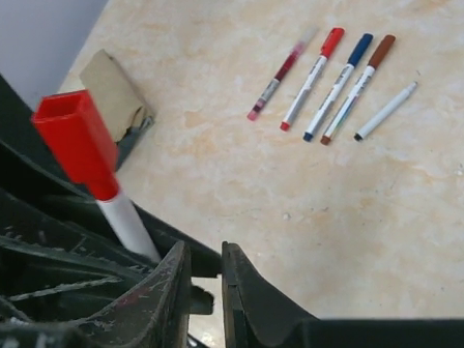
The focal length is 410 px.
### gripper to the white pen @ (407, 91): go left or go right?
right

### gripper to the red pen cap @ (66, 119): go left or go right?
left

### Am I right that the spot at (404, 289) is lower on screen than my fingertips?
yes

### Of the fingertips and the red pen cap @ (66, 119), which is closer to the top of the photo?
the red pen cap @ (66, 119)

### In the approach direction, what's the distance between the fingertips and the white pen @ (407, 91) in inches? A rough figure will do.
11

